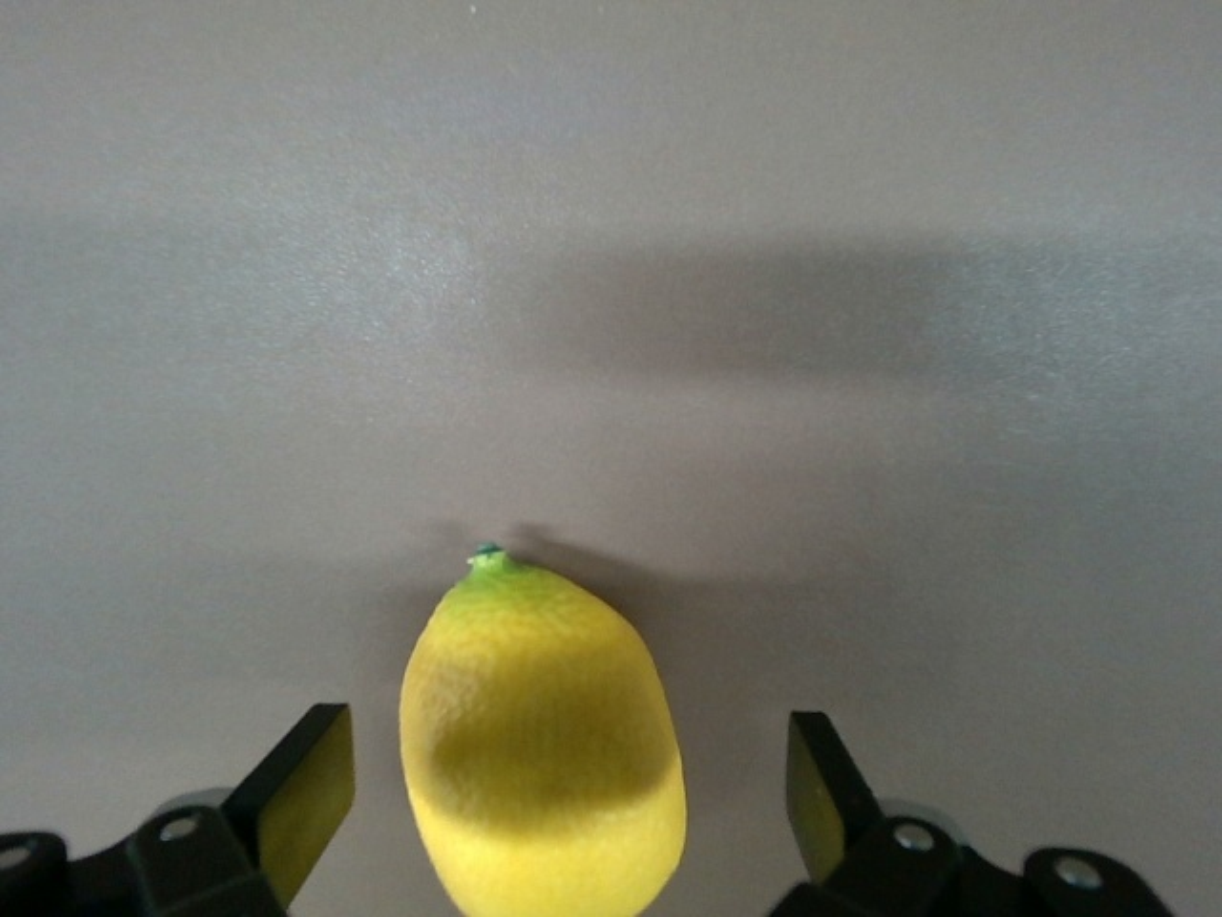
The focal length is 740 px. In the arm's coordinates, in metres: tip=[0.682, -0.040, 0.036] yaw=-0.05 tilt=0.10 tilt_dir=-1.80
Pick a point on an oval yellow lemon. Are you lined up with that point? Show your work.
Oval yellow lemon: pixel (545, 755)
Going straight down, the gripper lands at: (570, 746)
Error right in the picture ≈ -0.003 m
Error up in the picture ≈ 0.008 m
Picture right, in the arm's axes = (cos(yaw), sin(yaw)) = (cos(-0.05), sin(-0.05)) = (0.999, -0.050)
Picture up, in the arm's axes = (-sin(yaw), cos(yaw)) = (0.050, 0.999)
Move = error right × picture right + error up × picture up = -0.003 × (0.999, -0.050) + 0.008 × (0.050, 0.999) = (-0.003, 0.008) m
Goal = tip + move = (0.682, -0.040) + (-0.003, 0.008) = (0.679, -0.032) m
Distance to move = √((-0.003)² + 0.008²) = 0.009 m
Lined up (within 0.02 m)? 0.009 < 0.02, so yes
